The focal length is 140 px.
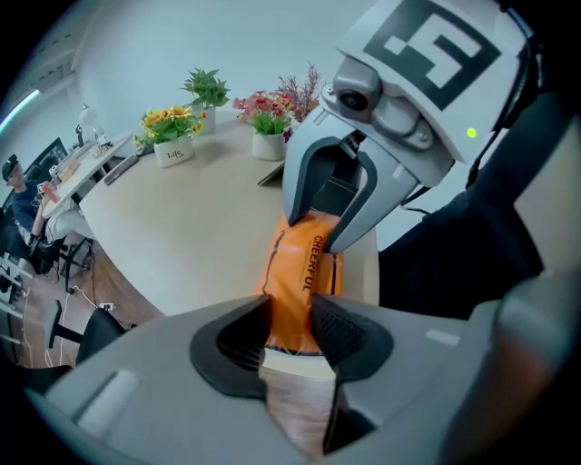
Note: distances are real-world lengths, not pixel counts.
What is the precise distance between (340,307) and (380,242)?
1.103 metres

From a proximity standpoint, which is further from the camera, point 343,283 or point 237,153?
point 237,153

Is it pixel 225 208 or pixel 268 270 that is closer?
pixel 268 270

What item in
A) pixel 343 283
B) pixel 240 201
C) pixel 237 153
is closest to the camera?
pixel 343 283

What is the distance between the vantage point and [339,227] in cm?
11.0

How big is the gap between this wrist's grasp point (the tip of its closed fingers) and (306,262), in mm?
28

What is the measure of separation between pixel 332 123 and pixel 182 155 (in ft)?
1.493

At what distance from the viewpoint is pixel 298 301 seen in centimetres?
11.0

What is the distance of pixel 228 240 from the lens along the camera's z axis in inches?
8.76

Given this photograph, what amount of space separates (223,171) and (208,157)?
0.360 ft

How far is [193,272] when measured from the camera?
0.181 m

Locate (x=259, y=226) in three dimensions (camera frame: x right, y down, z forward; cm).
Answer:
(-5.7, -0.6, 24.7)

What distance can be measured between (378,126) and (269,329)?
173mm

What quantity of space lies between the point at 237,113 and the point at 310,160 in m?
1.050

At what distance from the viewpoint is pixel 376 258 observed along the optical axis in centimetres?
24.7

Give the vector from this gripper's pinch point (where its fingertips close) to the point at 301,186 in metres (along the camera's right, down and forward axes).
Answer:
(0.002, -0.091, 0.007)

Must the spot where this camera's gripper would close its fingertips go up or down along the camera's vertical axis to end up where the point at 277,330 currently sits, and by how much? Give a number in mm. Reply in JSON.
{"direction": "down", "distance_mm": 33}

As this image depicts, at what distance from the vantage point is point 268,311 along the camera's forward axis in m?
0.105

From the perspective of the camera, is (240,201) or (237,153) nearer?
(240,201)

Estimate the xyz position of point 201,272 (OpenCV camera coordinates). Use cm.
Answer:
(-13.5, 6.6, 18.3)

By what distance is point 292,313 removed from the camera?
0.347 ft

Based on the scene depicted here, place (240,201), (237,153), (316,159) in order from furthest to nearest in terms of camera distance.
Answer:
(237,153) → (240,201) → (316,159)

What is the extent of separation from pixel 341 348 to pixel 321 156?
149 millimetres

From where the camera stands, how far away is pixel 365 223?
9.7 centimetres

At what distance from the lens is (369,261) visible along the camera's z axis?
9.47 inches

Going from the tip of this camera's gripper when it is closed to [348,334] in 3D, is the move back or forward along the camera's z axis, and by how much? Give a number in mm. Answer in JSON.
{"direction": "back", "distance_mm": 47}

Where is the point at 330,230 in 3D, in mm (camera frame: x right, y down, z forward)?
(43, 0, 143)
